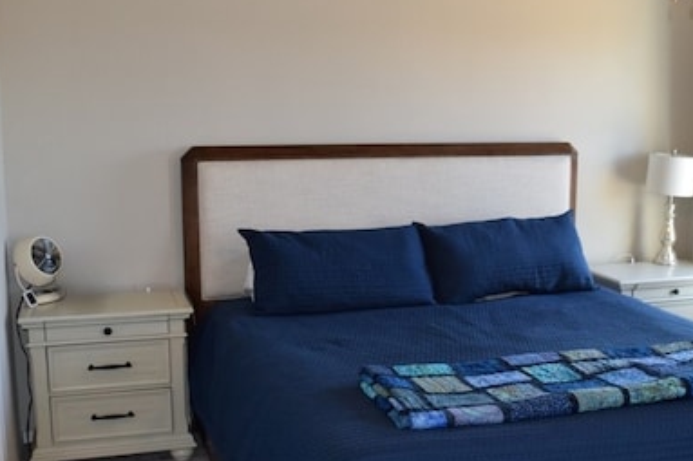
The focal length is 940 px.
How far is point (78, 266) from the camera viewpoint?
13.2ft

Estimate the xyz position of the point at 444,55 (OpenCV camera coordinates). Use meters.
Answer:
(0.46, -0.82, 4.41)

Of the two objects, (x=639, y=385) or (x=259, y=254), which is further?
(x=259, y=254)

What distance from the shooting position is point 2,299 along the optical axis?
360cm

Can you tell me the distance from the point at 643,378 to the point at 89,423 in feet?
7.10

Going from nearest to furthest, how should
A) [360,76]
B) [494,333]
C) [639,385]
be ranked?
1. [639,385]
2. [494,333]
3. [360,76]

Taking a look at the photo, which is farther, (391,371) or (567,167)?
(567,167)

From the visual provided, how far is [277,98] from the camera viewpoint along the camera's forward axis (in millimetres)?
4205

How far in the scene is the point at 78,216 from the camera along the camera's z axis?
13.2 ft

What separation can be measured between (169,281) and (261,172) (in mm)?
627

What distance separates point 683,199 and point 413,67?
1.68 m

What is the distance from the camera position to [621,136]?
187 inches

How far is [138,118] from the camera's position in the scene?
4.04 meters

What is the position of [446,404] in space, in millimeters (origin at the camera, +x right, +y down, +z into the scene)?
(276, 481, 2572)

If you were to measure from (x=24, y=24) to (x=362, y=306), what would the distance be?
5.79 ft

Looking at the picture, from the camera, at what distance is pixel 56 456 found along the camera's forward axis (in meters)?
3.69

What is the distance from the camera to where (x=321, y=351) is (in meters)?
3.22

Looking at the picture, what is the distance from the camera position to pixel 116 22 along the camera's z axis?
3977 mm

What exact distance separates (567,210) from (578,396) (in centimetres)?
215

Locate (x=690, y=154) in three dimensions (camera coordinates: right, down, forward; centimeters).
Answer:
(180, -40, 485)

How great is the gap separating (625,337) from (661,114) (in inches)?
71.4

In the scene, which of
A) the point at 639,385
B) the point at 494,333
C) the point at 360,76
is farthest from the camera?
the point at 360,76

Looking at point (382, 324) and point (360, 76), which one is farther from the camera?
point (360, 76)
